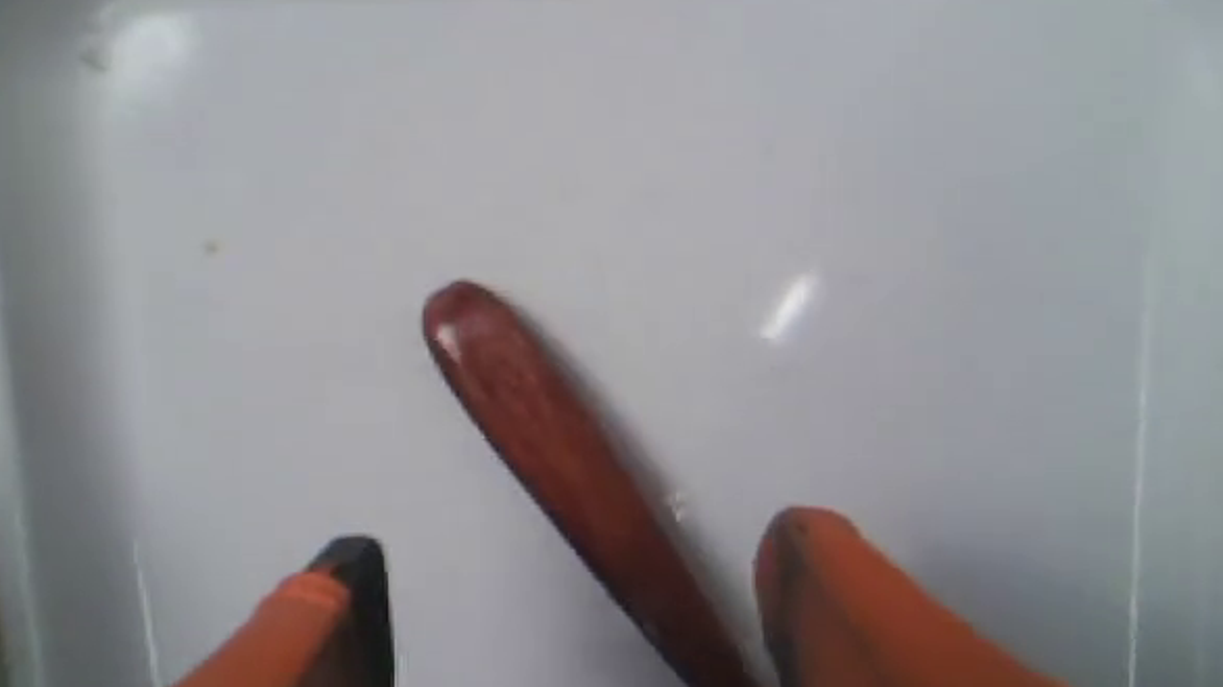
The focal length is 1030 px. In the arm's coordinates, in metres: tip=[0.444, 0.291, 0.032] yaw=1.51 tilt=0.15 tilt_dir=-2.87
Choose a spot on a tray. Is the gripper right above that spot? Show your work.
Tray: at (856, 163)
Where the gripper would land: (591, 515)
Error right in the picture ≈ 0.037 m
Error up in the picture ≈ 0.051 m
Picture right, in the arm's axes = (cos(yaw), sin(yaw)) = (cos(1.51), sin(1.51)) = (0.061, 0.998)
Picture up, in the arm's axes = (-sin(yaw), cos(yaw)) = (-0.998, 0.061)
Move = error right × picture right + error up × picture up = 0.037 × (0.061, 0.998) + 0.051 × (-0.998, 0.061) = (-0.049, 0.040) m
Target = tip + move = (0.444, 0.291) + (-0.049, 0.040) = (0.395, 0.331) m
Distance to move = √((-0.049)² + 0.040²) = 0.063 m
Lined up (within 0.02 m)? 0.063 ≥ 0.02, so no
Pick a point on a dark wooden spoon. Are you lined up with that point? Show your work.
Dark wooden spoon: at (495, 362)
Where the gripper would land: (591, 515)
Error right in the picture ≈ -0.014 m
Error up in the picture ≈ 0.022 m
Picture right, in the arm's axes = (cos(yaw), sin(yaw)) = (cos(1.51), sin(1.51)) = (0.061, 0.998)
Picture up, in the arm's axes = (-sin(yaw), cos(yaw)) = (-0.998, 0.061)
Move = error right × picture right + error up × picture up = -0.014 × (0.061, 0.998) + 0.022 × (-0.998, 0.061) = (-0.023, -0.013) m
Target = tip + move = (0.444, 0.291) + (-0.023, -0.013) = (0.421, 0.278) m
Distance to move = √((-0.023)² + (-0.013)²) = 0.026 m
Lined up (within 0.02 m)? 0.026 ≥ 0.02, so no
